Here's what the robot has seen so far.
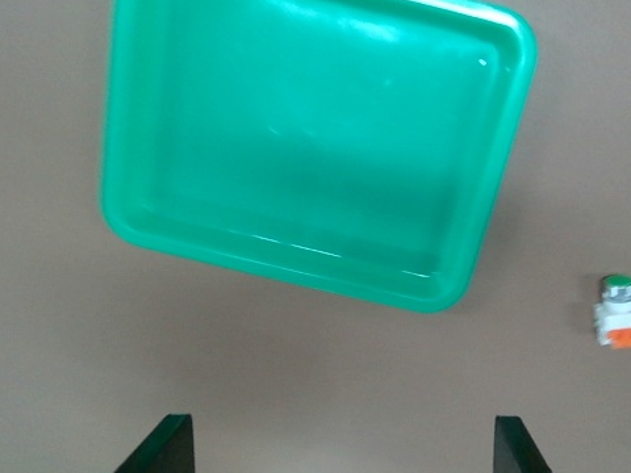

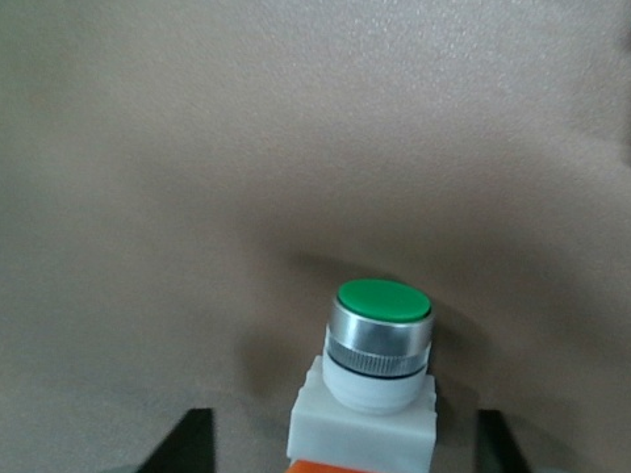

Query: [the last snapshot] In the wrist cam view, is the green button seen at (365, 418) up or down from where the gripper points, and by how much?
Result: 1.8 cm up
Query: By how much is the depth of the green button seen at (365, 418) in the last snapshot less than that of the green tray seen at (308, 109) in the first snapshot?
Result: 31.0 cm
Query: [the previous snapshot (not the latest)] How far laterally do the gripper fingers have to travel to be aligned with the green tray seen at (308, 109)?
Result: 5.0 cm to the left
